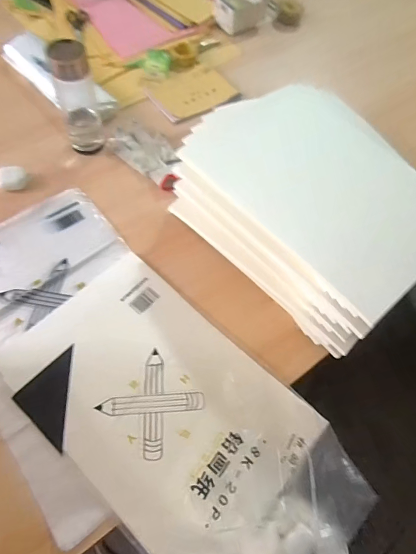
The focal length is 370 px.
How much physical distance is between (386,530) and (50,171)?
1.374m

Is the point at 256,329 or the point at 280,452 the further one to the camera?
the point at 256,329

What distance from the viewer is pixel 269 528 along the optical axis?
34.4 centimetres

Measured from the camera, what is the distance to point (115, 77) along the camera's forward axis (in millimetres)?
830

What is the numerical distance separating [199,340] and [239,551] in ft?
0.883

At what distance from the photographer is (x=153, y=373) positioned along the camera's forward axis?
0.528m

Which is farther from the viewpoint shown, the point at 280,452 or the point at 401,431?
the point at 401,431

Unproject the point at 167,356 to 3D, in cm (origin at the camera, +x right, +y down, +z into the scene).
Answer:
(-6.0, 11.7, 54.0)

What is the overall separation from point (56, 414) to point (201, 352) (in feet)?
0.696

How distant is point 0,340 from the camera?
0.536m

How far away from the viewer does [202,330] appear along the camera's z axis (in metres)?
0.558

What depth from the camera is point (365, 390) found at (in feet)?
4.413

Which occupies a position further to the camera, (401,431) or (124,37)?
(401,431)

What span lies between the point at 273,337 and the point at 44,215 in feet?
1.467

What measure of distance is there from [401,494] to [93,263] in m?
1.238

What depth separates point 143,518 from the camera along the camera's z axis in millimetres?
441

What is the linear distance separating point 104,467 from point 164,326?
0.203 m

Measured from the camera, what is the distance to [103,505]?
1.475 feet

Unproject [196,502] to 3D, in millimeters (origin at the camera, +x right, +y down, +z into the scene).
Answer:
(-14, 272, 443)

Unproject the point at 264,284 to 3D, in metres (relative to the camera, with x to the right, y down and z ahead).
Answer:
(0.088, 0.012, 0.574)

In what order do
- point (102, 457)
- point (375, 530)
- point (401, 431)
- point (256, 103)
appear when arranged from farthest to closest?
point (401, 431) → point (375, 530) → point (256, 103) → point (102, 457)

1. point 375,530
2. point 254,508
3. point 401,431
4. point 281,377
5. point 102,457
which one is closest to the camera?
point 254,508

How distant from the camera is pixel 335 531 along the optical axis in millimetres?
378
